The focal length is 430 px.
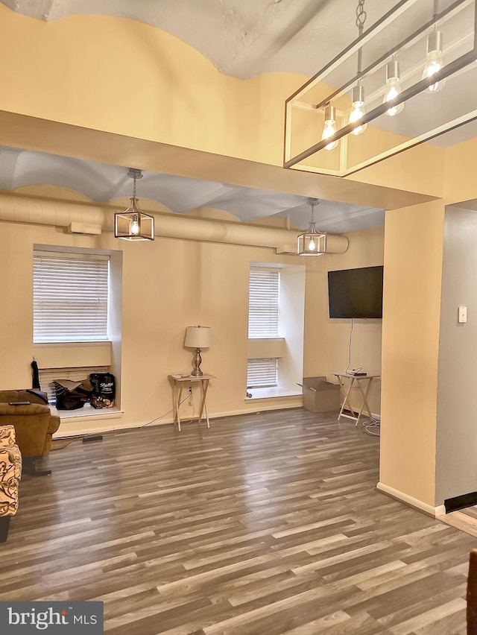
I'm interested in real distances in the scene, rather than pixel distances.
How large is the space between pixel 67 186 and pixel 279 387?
4455mm

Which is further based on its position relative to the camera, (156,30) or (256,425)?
(256,425)

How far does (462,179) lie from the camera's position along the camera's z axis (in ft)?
10.1

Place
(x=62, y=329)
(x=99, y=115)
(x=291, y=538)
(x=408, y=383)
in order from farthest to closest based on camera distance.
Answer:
(x=62, y=329) > (x=408, y=383) > (x=291, y=538) > (x=99, y=115)

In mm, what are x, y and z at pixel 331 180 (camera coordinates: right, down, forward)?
(582, -858, 2724)

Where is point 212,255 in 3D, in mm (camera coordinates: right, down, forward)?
(-366, -859, 5991)

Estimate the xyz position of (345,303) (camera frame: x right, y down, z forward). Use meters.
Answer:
(1.53, -0.20, 6.21)

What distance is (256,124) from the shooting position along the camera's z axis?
7.98 feet

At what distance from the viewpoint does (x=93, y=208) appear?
4874 mm

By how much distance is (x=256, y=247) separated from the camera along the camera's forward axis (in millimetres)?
6335

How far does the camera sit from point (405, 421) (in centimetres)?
345

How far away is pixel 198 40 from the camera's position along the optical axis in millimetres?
2167

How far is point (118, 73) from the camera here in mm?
2077

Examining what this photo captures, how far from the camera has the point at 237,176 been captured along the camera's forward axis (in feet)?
8.97

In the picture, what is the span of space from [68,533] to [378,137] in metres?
3.00

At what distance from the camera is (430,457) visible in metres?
3.25

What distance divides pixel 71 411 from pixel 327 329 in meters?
3.96

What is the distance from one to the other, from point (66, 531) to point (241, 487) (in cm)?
142

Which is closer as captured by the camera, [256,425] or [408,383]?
[408,383]

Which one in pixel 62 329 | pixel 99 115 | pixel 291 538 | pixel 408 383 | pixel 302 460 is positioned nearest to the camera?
pixel 99 115

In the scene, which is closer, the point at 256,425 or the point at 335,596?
the point at 335,596

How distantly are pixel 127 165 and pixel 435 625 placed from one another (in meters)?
2.94

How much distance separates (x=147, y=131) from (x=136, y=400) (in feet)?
13.1
